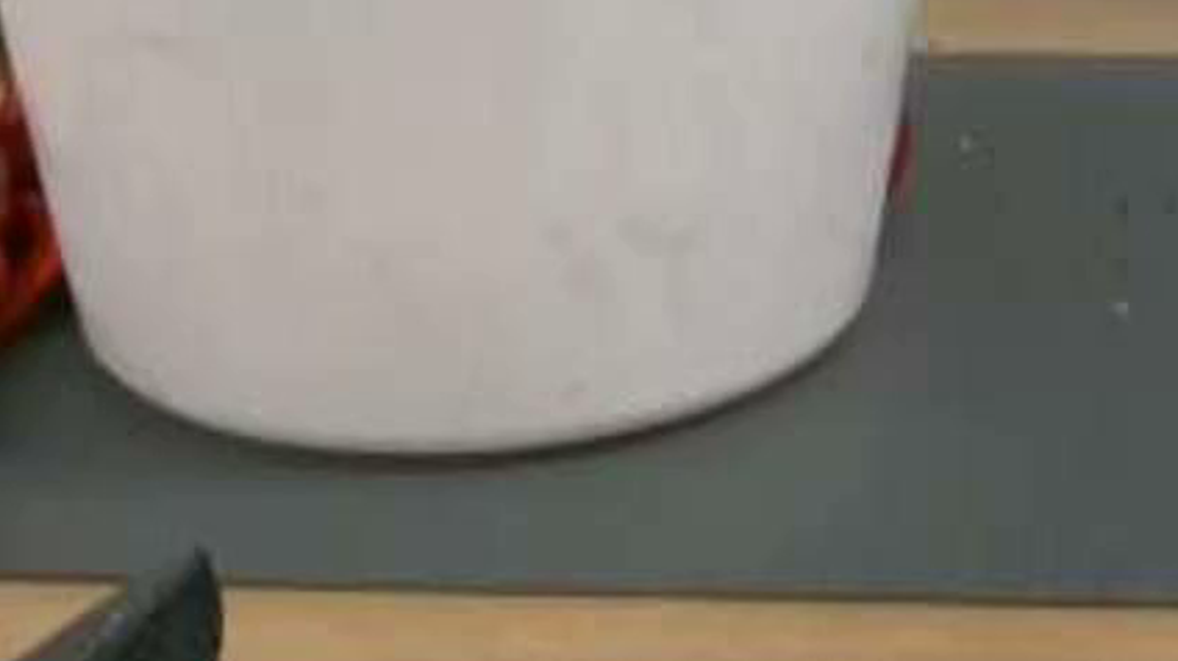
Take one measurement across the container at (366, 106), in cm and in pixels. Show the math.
Real size ~ 16.9 cm
Endpoints: (26, 106), (898, 106)
Size in pixels = 898 - 26 = 872 px
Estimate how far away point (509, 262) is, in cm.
23.3
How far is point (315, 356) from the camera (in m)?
0.240
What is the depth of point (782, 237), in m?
0.260
